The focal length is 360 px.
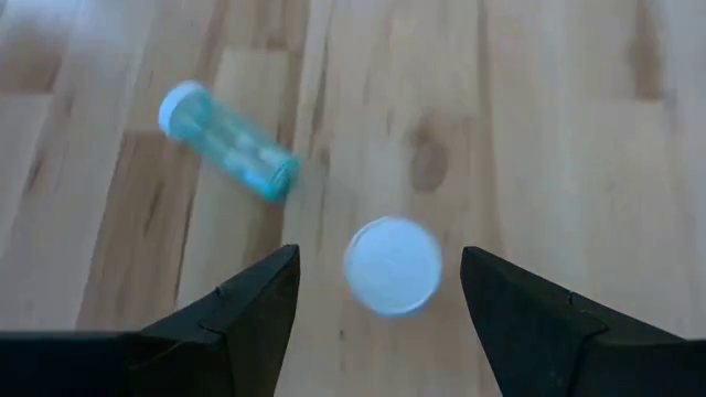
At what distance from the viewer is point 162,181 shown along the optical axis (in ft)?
0.57

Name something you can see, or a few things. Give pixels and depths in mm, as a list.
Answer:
- upright white-capped medicine bottle (393, 266): 98 mm
- teal bottle (230, 143): 160 mm

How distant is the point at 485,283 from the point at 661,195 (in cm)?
13.1

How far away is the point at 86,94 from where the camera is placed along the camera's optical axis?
0.19m

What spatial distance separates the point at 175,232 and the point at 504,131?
6.47 inches

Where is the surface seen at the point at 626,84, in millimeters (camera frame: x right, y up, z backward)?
(134, 58, -174)

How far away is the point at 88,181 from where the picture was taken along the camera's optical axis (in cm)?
17.6

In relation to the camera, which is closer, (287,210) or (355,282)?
(355,282)

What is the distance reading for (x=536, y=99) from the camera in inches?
6.88

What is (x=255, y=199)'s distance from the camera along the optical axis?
17.0cm

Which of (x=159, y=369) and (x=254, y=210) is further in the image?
(x=254, y=210)

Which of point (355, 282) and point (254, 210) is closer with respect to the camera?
point (355, 282)

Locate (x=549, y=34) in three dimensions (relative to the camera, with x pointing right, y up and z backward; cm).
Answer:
(10.1, 8.6, -18.3)

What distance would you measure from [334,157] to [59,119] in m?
0.15

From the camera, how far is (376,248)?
100mm

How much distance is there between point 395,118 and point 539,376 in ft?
0.43

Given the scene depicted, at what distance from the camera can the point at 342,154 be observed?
17.3 cm

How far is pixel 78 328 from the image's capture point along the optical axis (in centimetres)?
16.0
